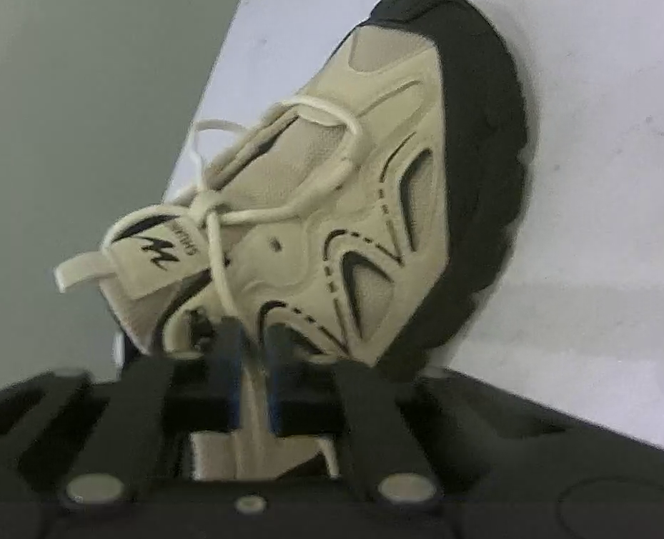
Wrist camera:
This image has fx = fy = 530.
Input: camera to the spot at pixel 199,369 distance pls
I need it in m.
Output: 0.097 meters
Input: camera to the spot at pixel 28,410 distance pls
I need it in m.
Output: 0.071 meters
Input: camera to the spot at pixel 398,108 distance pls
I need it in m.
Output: 0.196 meters
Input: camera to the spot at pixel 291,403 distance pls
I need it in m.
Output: 0.094 meters
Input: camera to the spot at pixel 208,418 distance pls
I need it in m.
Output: 0.090 meters
